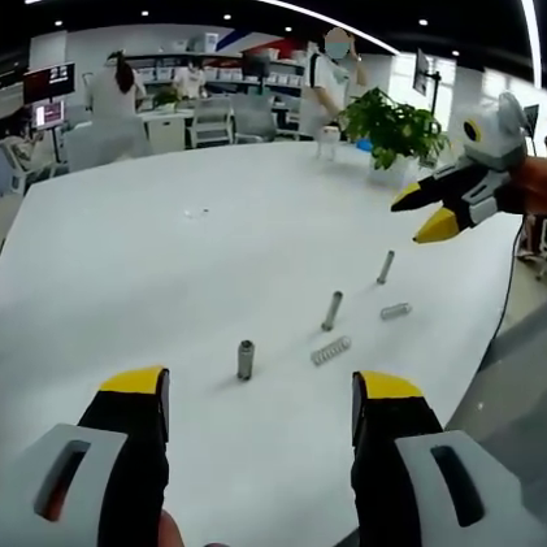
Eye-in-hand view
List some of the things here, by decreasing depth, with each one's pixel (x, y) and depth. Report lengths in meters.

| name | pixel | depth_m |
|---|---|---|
| black computer monitor | [257, 65] | 3.634 |
| green potted plant | [168, 96] | 3.047 |
| gray office chair | [211, 125] | 2.848 |
| gray office chair | [255, 121] | 2.317 |
| black computer monitor | [421, 66] | 1.561 |
| gray office chair | [98, 142] | 1.027 |
| green potted plant | [398, 133] | 0.750 |
| metal cylinder | [402, 308] | 0.366 |
| metal spring | [339, 346] | 0.313 |
| metal cylinder | [246, 350] | 0.243 |

